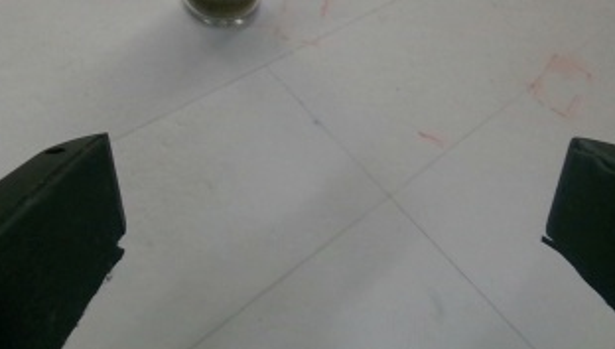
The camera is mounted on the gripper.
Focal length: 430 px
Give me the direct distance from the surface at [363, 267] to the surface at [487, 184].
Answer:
3.0 inches
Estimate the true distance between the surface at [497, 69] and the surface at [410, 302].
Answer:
5.8 inches
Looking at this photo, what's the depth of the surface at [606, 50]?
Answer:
10.4 inches
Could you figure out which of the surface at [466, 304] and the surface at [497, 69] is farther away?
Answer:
the surface at [497, 69]
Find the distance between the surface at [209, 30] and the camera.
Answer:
8.9 inches
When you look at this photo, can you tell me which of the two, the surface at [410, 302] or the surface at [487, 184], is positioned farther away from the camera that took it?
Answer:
the surface at [487, 184]
